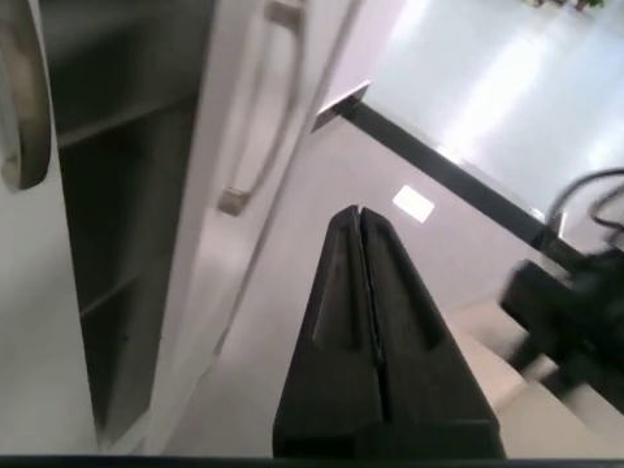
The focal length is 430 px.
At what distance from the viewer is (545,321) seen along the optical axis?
27.3 centimetres

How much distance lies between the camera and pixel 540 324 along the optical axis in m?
0.28

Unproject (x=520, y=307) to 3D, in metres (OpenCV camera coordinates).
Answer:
(0.143, 0.050, 0.285)

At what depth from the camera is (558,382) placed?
0.26m

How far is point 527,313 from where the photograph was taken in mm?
282

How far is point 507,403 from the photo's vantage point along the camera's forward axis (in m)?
0.24

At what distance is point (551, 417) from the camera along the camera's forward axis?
0.764 ft

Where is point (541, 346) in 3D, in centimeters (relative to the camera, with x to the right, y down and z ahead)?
(15.2, 7.4, 27.5)

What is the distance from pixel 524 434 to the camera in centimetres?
22.7

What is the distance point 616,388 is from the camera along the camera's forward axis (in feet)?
0.84

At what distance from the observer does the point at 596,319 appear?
10.03 inches
